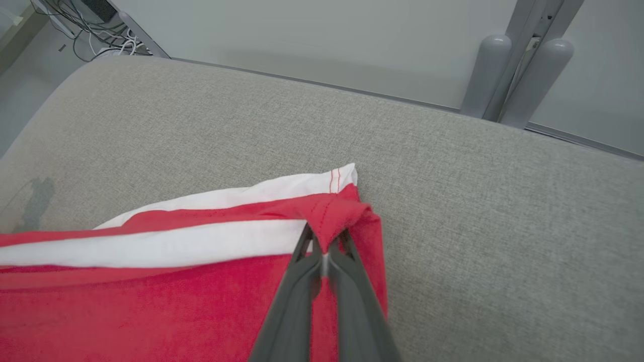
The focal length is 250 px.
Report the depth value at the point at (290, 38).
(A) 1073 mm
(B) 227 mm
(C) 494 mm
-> C
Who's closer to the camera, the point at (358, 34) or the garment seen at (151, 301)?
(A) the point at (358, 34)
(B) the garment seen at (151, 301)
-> B
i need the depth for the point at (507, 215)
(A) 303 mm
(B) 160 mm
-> B
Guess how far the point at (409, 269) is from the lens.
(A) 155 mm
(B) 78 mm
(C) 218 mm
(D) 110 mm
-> A
